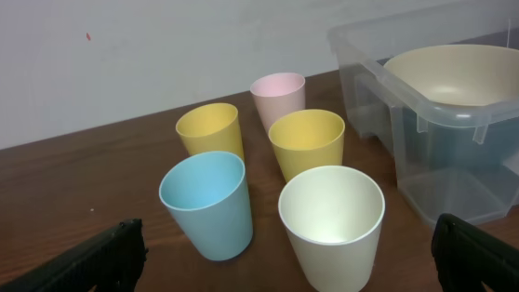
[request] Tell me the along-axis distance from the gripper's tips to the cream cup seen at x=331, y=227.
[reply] 0.139 m
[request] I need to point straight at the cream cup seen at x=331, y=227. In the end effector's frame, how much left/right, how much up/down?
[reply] right 0.047 m, then down 0.135 m
